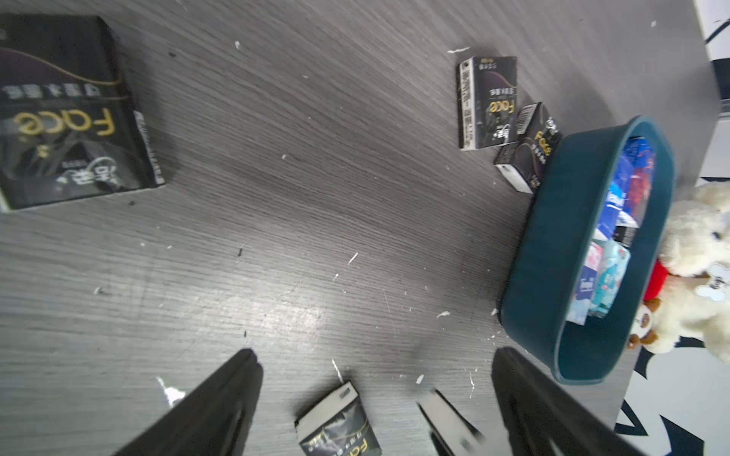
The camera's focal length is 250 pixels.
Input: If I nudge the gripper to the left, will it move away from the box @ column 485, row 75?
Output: Yes
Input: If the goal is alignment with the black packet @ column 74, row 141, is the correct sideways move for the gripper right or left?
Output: Left
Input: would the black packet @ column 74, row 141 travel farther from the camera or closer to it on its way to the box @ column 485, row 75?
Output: Farther
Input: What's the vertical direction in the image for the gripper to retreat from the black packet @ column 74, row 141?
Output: Down
